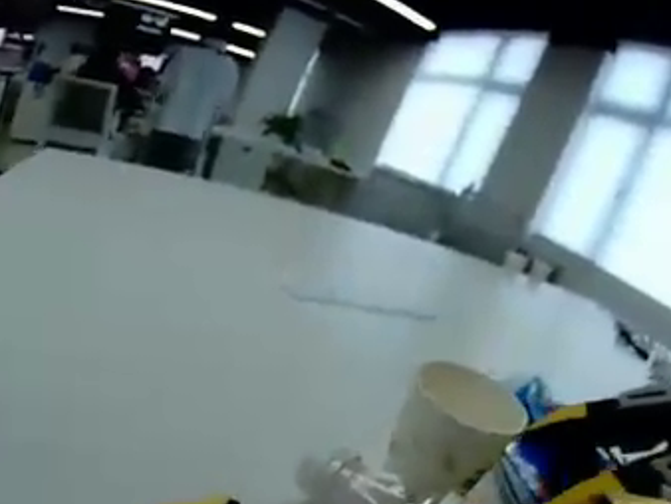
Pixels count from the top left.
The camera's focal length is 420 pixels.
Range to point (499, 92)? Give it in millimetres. 3422 mm
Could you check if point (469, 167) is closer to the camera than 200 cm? no
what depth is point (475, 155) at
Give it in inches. 138.1 in
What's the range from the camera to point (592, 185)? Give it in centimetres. 250.4 cm
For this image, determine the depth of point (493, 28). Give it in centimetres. 364.9 cm
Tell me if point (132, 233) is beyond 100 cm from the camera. no
